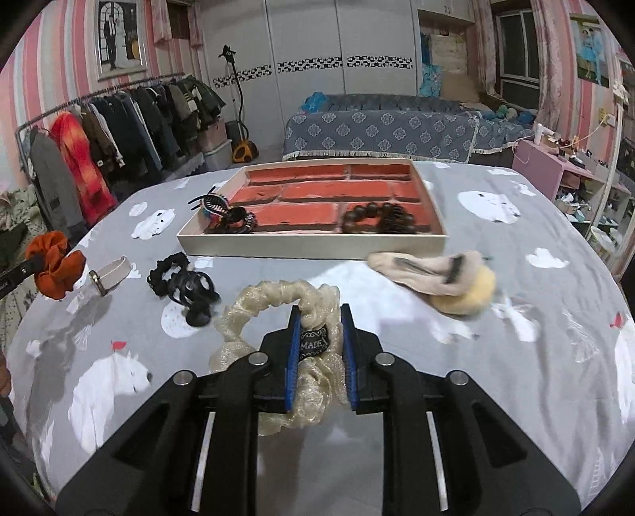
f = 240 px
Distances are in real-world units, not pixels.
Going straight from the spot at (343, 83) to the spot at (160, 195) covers 320.9 cm.
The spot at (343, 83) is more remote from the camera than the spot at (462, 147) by 142.0 cm.
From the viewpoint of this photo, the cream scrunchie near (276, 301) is 11.3 cm away.
